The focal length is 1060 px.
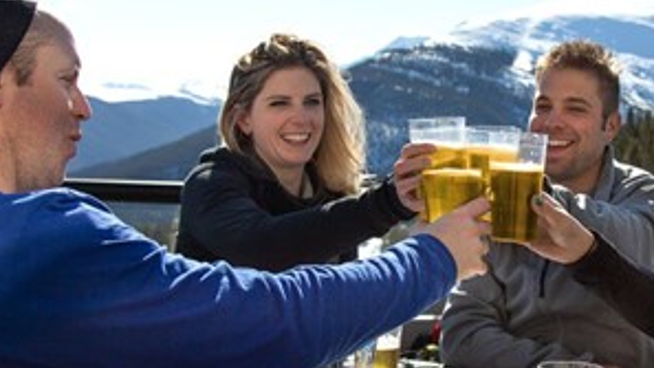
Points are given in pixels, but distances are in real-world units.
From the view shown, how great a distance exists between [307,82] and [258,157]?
284 mm

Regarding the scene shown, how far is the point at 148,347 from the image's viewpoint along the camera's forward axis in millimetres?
1400

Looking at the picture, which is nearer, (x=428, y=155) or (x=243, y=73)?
(x=428, y=155)

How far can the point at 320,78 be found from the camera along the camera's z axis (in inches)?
137

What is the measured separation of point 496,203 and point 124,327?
81cm

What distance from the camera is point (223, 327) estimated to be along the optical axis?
143cm

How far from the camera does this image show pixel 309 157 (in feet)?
11.3

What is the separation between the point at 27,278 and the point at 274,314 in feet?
1.06

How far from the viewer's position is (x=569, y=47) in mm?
3380

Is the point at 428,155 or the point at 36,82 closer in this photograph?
the point at 36,82

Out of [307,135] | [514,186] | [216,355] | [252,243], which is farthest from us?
[307,135]

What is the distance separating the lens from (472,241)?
1778mm

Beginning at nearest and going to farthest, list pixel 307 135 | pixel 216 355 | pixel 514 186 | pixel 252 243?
pixel 216 355 → pixel 514 186 → pixel 252 243 → pixel 307 135

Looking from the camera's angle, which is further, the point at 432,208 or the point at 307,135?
the point at 307,135

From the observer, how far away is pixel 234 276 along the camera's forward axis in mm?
1481

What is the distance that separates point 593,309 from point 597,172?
1.77 ft

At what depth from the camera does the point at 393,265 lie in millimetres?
1628

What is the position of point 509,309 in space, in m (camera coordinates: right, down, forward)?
(0.54, 0.37, 3.11)

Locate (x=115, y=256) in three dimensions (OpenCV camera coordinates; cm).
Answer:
(-27, 9, 140)

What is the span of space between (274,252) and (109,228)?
1.40 meters

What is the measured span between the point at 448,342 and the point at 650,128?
39.3 metres

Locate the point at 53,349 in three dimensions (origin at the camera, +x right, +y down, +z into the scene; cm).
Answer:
(-34, 21, 138)

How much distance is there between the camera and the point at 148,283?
1.40m
